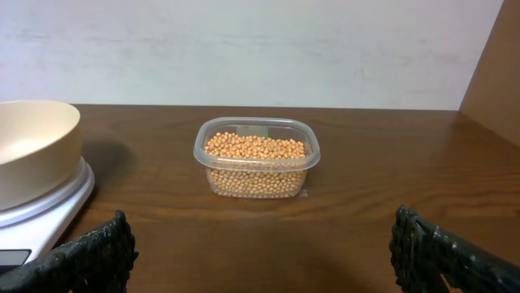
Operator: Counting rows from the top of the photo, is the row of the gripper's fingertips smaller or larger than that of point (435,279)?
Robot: smaller
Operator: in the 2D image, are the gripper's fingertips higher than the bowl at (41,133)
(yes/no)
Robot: no
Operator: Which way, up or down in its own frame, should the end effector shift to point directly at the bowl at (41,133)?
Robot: down
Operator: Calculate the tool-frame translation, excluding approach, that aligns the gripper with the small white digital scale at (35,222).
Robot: left: 9.3 inches and down: 4.6 inches
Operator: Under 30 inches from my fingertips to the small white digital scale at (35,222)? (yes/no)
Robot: yes
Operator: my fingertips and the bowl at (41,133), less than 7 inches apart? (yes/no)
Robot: no
